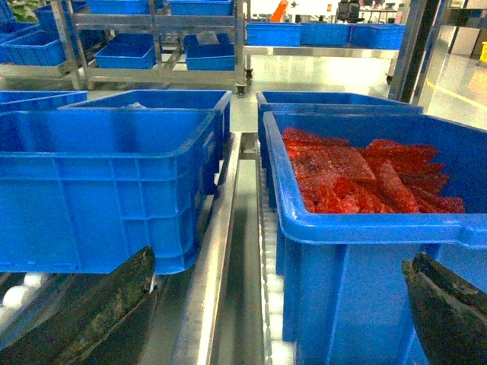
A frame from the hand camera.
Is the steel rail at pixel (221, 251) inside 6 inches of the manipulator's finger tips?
no
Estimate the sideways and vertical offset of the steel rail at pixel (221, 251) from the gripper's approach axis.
Move 2.0 inches left and 8.5 inches down.
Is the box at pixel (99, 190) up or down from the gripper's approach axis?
The gripper should go down.
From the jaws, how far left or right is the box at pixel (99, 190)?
Roughly 7.1 inches left.
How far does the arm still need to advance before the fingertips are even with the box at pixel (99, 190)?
Around 8.5 inches to go.
